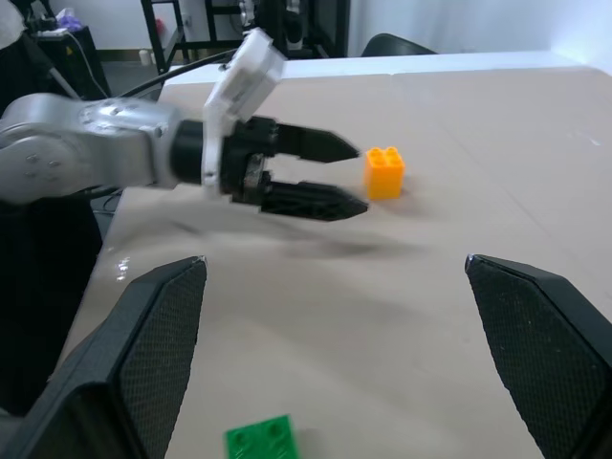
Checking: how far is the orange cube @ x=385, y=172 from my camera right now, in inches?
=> approx. 14 inches
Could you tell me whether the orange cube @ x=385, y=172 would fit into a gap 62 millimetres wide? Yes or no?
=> yes
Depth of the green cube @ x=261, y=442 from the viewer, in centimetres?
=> approx. 17 centimetres
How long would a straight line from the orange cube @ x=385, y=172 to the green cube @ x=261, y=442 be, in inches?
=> approx. 10 inches
